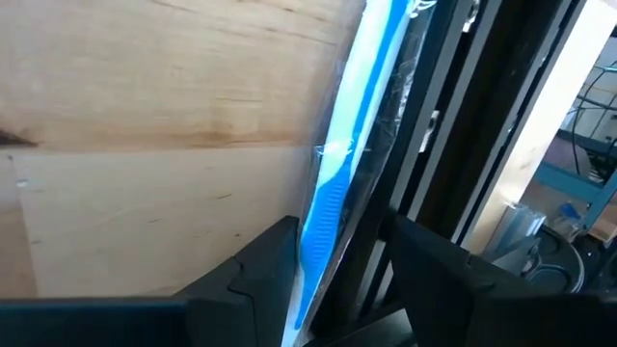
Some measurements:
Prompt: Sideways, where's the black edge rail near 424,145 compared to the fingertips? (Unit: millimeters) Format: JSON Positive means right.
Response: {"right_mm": 26}

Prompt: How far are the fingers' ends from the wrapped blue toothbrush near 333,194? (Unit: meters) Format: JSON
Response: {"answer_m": 0.02}

